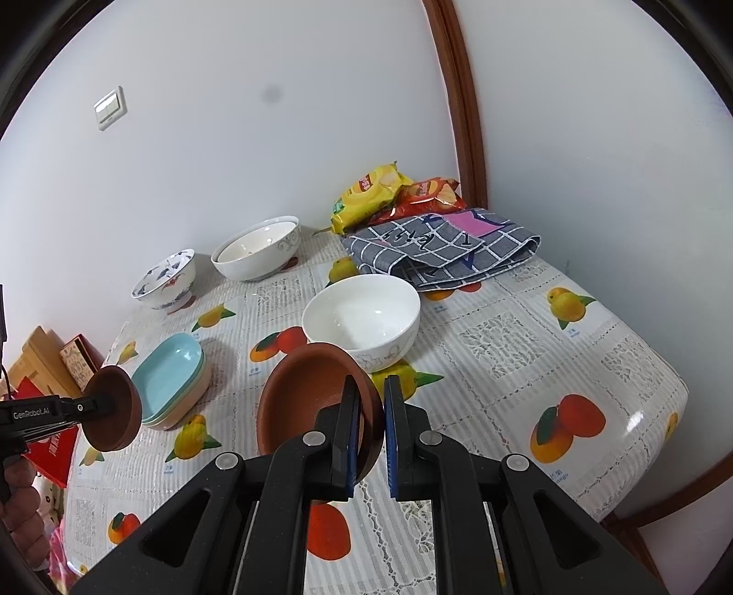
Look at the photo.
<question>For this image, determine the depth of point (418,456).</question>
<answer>about 73 millimeters</answer>
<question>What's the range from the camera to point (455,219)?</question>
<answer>about 443 millimeters</answer>
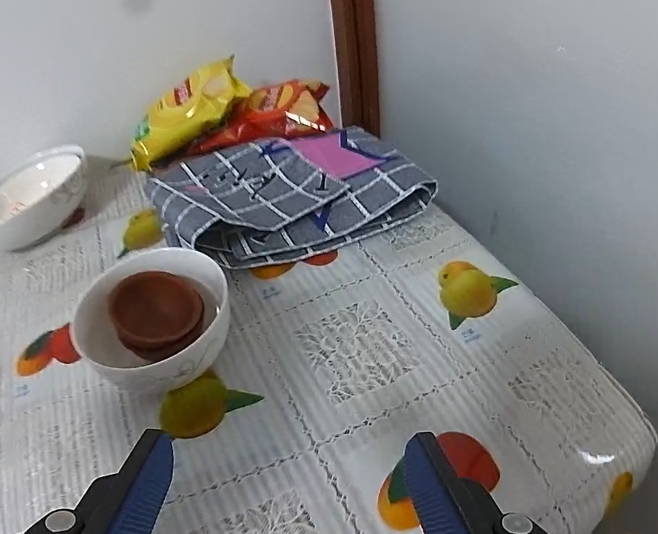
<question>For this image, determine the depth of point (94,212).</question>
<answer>about 493 millimeters</answer>
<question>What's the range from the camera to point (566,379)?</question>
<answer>about 286 millimeters</answer>
